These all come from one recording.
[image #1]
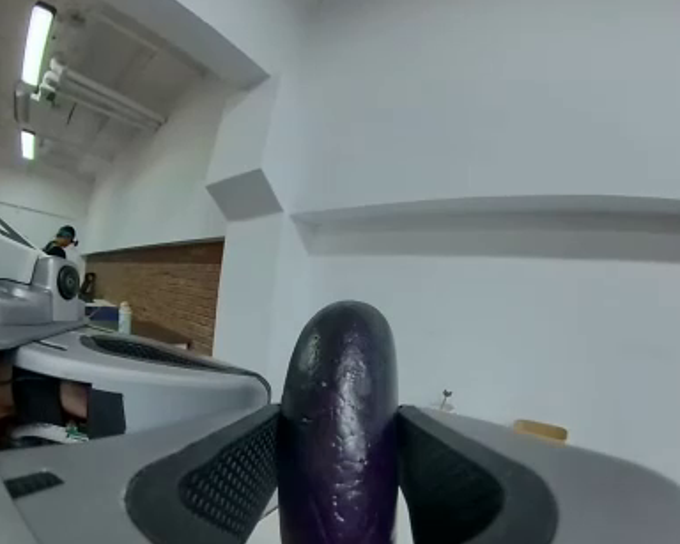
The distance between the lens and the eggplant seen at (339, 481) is 0.082 m.
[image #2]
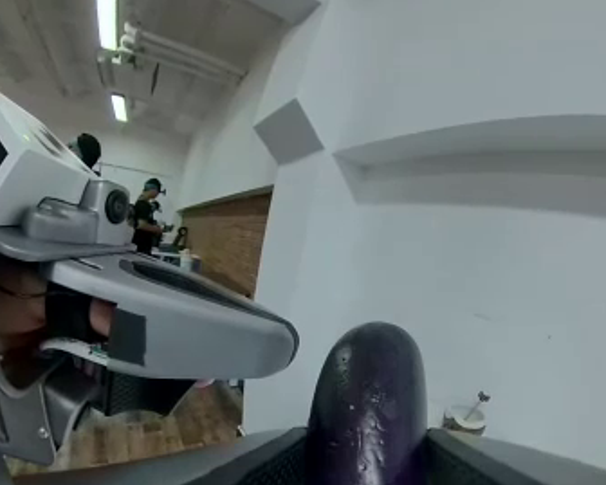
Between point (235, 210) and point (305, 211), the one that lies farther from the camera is point (235, 210).
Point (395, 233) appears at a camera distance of 0.898 m.
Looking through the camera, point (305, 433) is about 0.090 m away.
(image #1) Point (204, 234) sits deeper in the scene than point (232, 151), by 0.446 m.
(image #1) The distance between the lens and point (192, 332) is 1.798 m.
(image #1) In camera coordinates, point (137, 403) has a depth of 0.073 m.
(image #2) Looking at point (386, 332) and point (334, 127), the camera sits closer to point (386, 332).
